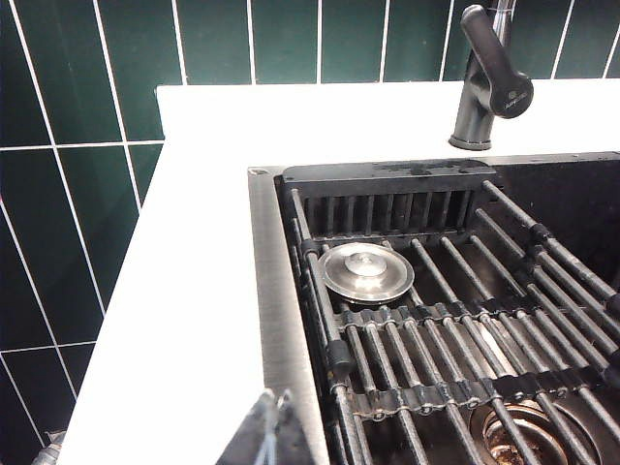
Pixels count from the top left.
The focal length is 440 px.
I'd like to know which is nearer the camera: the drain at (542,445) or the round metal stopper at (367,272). The drain.
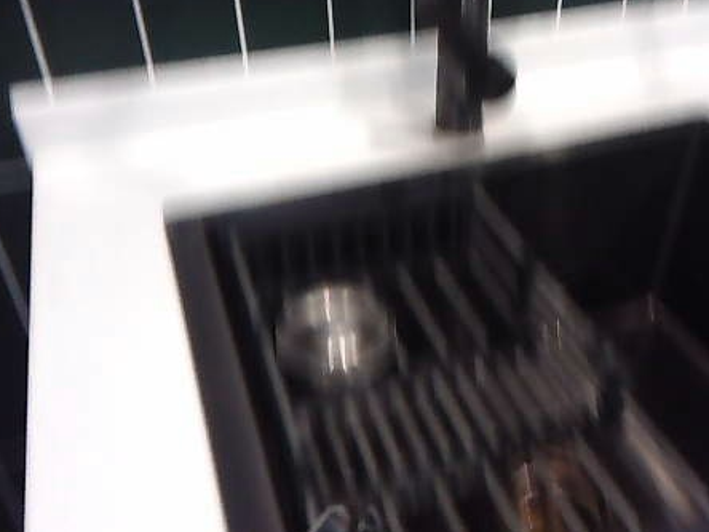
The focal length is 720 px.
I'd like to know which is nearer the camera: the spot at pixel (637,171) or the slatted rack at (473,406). The slatted rack at (473,406).
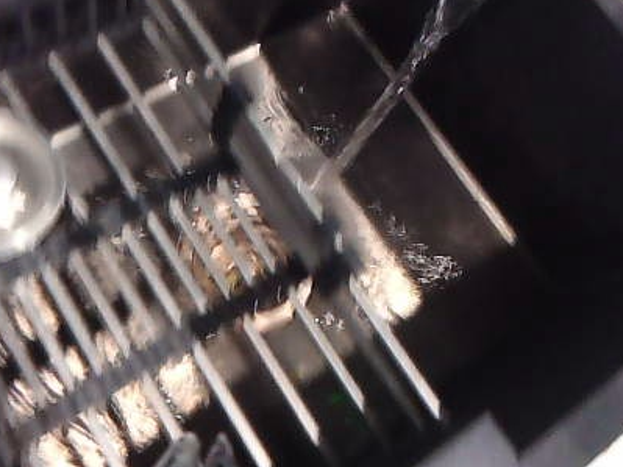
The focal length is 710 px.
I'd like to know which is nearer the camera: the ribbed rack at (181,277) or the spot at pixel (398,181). The ribbed rack at (181,277).
